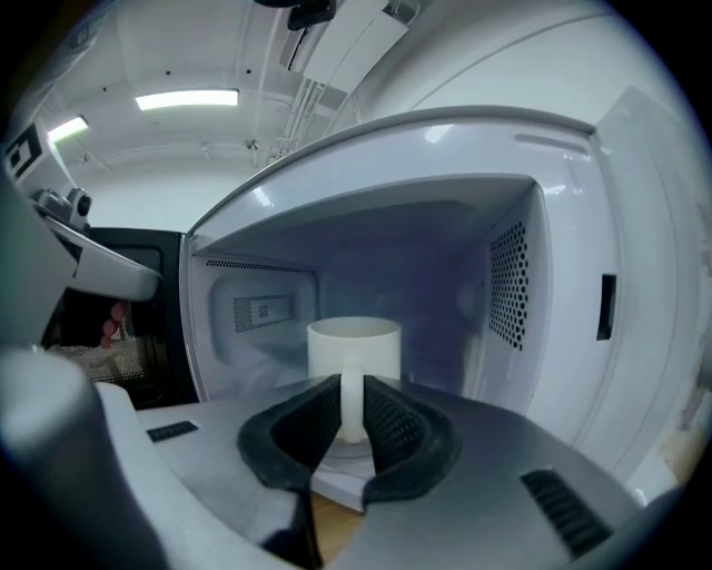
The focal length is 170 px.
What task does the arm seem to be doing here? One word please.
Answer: Microwaving
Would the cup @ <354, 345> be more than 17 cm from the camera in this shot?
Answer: no
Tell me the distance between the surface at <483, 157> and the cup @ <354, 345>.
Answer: 11.8 cm
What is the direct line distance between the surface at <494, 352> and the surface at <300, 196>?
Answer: 13.3 cm
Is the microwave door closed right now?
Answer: No, the microwave door is open.
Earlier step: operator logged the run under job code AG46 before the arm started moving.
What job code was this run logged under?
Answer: The run was logged under job code AG46.
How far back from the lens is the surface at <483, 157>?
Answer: 4.0 cm
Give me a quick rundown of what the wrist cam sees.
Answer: A gripper with black textured pads is holding a white mug by its handle in front of an open white microwave. The microwave door is swung out to the left, and part of a white robot arm shows on that side. Behind it all is a white room with bright ceiling lights.
